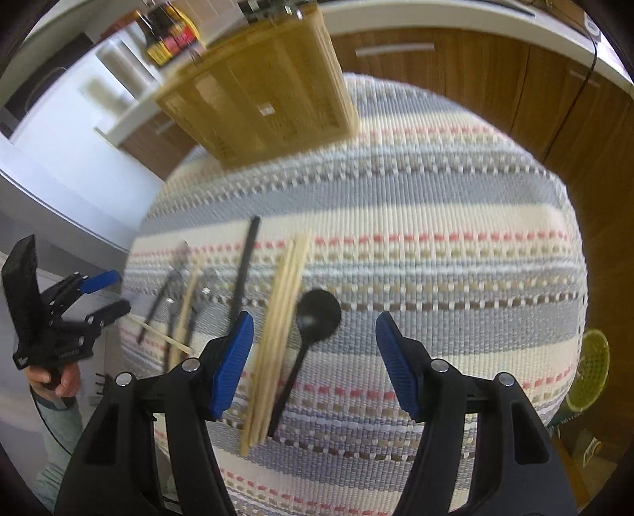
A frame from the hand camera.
depth of the spot at column 258, row 99
[cm] Digits only.
Answer:
19.0
Which sits in front relative to the camera, the black plastic spoon at column 307, row 334 or the spot at column 168, row 335?
Answer:
black plastic spoon at column 307, row 334
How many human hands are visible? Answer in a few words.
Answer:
Just one hand
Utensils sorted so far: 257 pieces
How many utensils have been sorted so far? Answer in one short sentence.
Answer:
So far, 257 pieces have been sorted.
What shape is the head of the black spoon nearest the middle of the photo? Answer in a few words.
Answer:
Rounded oval
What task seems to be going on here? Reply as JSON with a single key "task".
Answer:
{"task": "sorting or picking up utensils on a table"}
